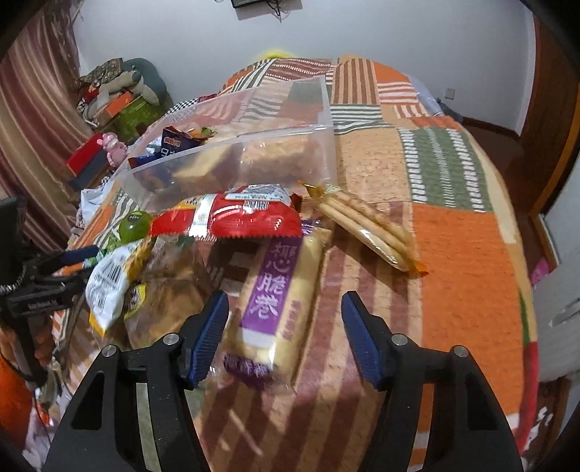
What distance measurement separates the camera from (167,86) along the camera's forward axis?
131.0 centimetres

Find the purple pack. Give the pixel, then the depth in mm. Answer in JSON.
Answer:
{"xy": [276, 301], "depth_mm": 131}

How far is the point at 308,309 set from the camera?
135 millimetres

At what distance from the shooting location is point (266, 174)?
193 mm

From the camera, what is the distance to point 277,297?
0.436 ft

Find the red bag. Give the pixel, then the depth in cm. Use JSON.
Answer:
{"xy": [236, 218], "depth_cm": 11.6}

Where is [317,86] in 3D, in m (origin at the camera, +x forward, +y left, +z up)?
(0.240, -0.044, 0.201)

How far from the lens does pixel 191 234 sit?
0.12m

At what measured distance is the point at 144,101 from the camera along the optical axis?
3.979 ft

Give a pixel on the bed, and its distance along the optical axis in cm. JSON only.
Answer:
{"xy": [468, 254], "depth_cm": 13.8}

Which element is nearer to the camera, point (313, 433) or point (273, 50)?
point (313, 433)

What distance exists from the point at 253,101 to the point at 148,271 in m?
0.26

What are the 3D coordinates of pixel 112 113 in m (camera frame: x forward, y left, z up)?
(1.011, 1.178, 0.876)

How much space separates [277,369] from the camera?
4.29 inches

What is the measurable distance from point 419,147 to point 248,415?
11.15 inches

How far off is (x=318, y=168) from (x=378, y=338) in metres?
0.14

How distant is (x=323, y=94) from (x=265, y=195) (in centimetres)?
14.4

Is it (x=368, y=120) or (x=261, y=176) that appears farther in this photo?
(x=368, y=120)

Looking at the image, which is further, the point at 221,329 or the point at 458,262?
the point at 458,262

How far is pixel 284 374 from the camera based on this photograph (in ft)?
0.36
